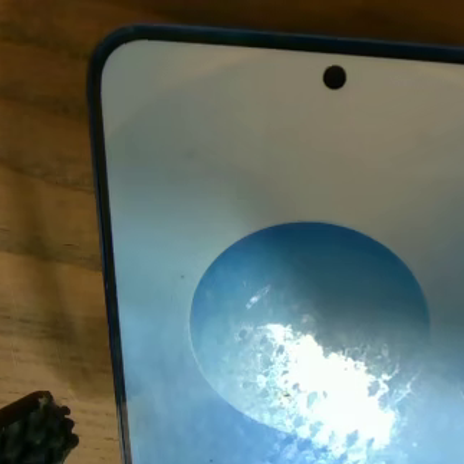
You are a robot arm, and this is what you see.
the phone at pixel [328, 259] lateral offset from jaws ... Right by 0.8 cm
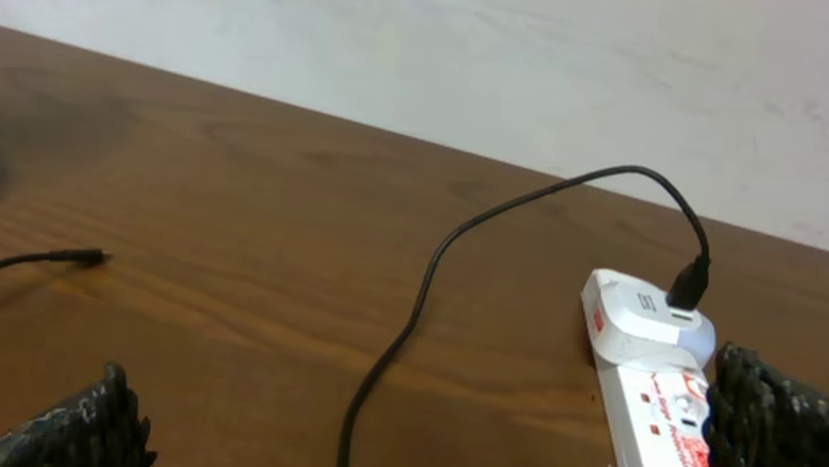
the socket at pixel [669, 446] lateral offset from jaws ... Right by 12.8 cm
